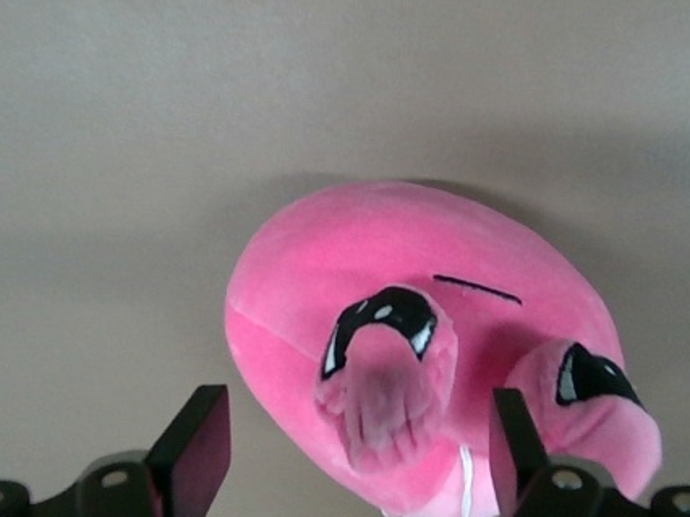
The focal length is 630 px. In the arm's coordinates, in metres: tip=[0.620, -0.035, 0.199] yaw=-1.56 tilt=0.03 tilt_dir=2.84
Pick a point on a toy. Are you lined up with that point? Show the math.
Toy: at (408, 274)
Going straight down, the gripper lands at: (366, 379)
Gap right in the image: about 0.014 m
Gap up in the image: about 0.025 m
Image right, in the arm's axes = (cos(yaw), sin(yaw)) = (cos(-1.56), sin(-1.56)) = (0.011, -1.000)
Image up, in the arm's axes = (-sin(yaw), cos(yaw)) = (1.000, 0.011)
Move = gap right * image right + gap up * image up = 0.014 * (0.011, -1.000) + 0.025 * (1.000, 0.011) = (0.025, -0.014) m
New position = tip + move = (0.620, -0.035) + (0.025, -0.014) = (0.645, -0.049) m
Distance to move = sqrt(0.025^2 + (-0.014)^2) = 0.029 m
Lined up (within 0.02 m)? 0.029 >= 0.02, so no
